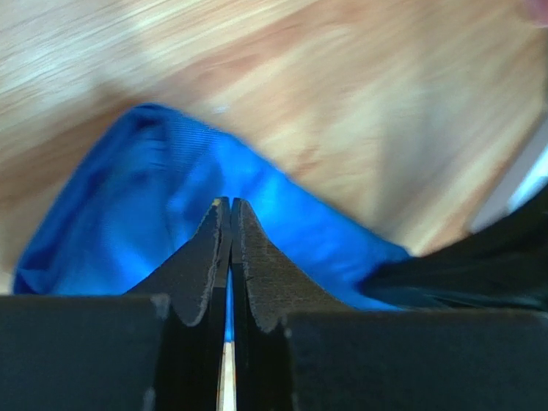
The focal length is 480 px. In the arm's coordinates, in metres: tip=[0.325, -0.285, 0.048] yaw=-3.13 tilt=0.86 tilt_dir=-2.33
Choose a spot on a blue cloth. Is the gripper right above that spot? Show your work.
Blue cloth: pixel (163, 164)
Where the gripper would land: (167, 178)
Offset right in the picture ≈ -0.005 m
Offset up in the picture ≈ 0.008 m
Picture right, in the arm's axes = (cos(yaw), sin(yaw)) = (cos(-3.13), sin(-3.13)) = (-1.000, -0.012)
Picture up, in the arm's axes = (-sin(yaw), cos(yaw)) = (0.012, -1.000)
Move = offset right × picture right + offset up × picture up = -0.005 × (-1.000, -0.012) + 0.008 × (0.012, -1.000) = (0.005, -0.008) m
Target = tip + move = (0.325, -0.285) + (0.005, -0.008) = (0.330, -0.293) m
Length of the move = √(0.005² + (-0.008)²) = 0.009 m
Lined up (within 0.02 m)? 0.009 < 0.02, so yes
